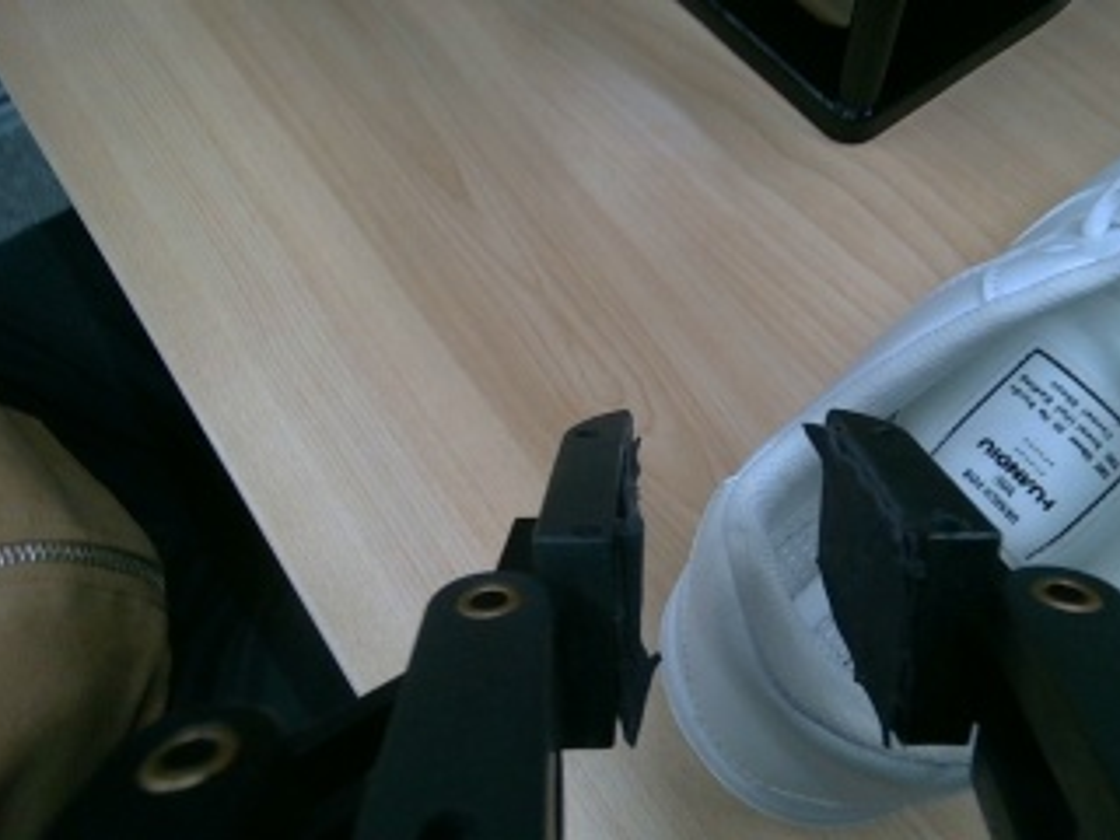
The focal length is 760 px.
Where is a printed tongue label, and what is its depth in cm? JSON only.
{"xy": [1037, 453], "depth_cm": 17.9}
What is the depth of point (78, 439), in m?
0.357
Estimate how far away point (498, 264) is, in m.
0.278
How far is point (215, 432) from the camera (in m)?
0.257
